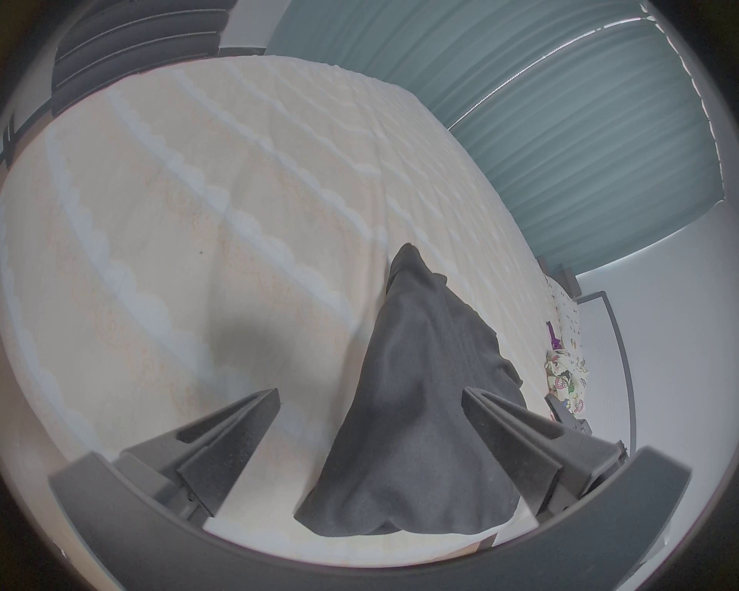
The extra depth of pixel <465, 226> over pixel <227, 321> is 25 cm.
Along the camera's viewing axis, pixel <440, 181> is 34 cm out.
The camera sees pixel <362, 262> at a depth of 15 cm.
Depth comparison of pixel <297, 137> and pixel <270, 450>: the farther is pixel <297, 137>.
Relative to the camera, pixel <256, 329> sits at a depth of 10 cm.
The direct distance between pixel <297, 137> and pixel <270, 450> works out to 25 cm.
